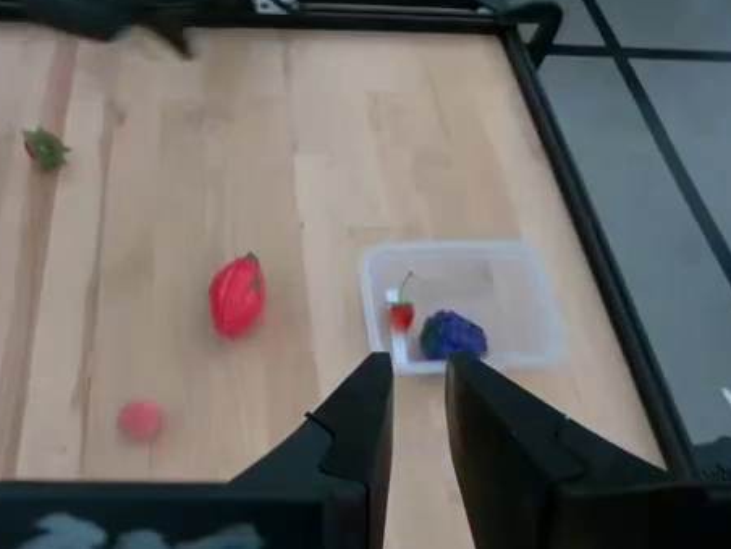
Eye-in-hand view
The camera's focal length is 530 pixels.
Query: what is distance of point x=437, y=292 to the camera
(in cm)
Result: The camera is 51.9 cm from point x=437, y=292.
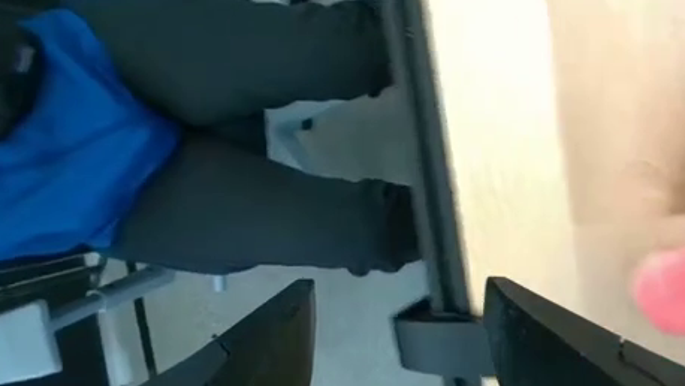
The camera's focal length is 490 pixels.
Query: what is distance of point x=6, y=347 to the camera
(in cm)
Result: The camera is 63.1 cm from point x=6, y=347.
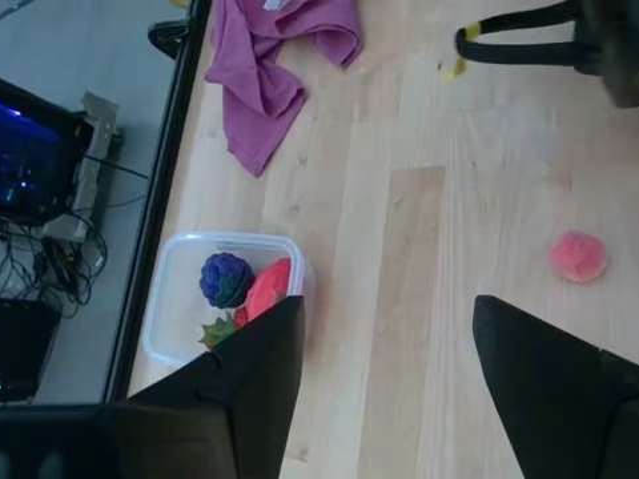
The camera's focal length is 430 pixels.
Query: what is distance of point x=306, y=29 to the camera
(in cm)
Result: The camera is 43.3 cm from point x=306, y=29.
